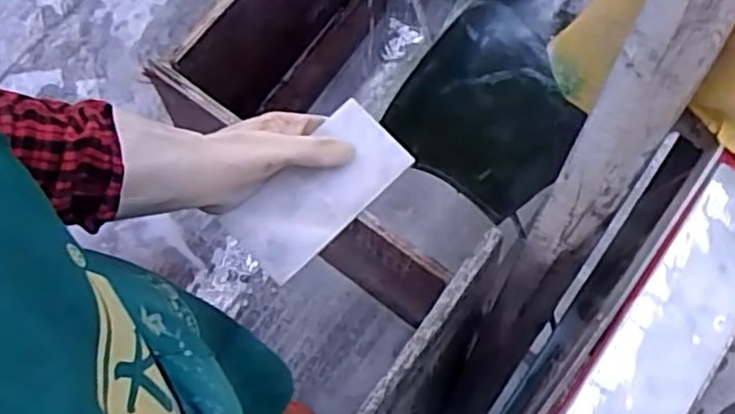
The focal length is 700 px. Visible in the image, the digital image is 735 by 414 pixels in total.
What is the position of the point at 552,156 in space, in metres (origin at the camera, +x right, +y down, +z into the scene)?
(0.217, -0.059, 0.822)

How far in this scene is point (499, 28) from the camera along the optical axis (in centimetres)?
74.5

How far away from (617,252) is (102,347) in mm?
689

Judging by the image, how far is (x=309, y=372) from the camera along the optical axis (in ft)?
4.257

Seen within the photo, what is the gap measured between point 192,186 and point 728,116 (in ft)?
1.503

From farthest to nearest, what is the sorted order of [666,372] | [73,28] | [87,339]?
[73,28], [666,372], [87,339]

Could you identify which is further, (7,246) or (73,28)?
(73,28)

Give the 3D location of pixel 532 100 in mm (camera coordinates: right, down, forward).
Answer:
(185, -120, 787)

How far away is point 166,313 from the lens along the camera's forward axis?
0.513 m

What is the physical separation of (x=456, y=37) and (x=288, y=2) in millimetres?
562

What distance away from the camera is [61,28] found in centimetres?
155.3

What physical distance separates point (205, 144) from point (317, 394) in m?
0.858

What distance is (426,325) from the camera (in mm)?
744

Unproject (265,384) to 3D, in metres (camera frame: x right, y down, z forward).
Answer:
(-0.115, 0.199, 0.786)

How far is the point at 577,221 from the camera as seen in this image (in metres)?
0.727

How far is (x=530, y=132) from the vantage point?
2.683 ft

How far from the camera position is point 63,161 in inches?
18.17

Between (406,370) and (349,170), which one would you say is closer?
(349,170)

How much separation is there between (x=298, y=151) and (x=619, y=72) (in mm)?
276

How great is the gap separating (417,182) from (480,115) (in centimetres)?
57.3

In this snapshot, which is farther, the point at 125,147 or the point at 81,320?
the point at 125,147

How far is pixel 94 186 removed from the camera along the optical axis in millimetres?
488

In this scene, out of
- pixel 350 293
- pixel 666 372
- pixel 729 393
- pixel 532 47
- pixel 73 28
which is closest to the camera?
pixel 666 372
